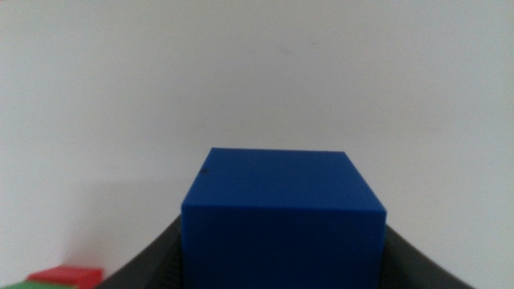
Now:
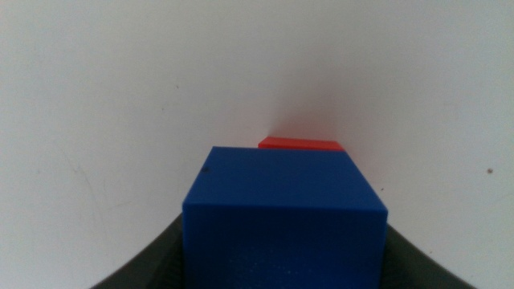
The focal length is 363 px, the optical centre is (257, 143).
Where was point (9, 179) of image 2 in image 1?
out of view
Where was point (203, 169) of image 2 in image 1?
on the gripper
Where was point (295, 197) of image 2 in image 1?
on the gripper
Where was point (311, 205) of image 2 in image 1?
on the gripper
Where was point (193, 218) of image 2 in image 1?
on the gripper
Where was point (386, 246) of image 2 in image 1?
on the gripper
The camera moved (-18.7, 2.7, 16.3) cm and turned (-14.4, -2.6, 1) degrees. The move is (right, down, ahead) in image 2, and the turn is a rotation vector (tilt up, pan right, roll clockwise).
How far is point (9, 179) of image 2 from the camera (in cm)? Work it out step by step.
In image 1: out of view, so can't triangulate
Estimated depth ≈ 24.6 cm
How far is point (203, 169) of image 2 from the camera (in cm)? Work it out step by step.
In image 1: it moves with the camera, so can't triangulate
Estimated depth ≈ 12.0 cm
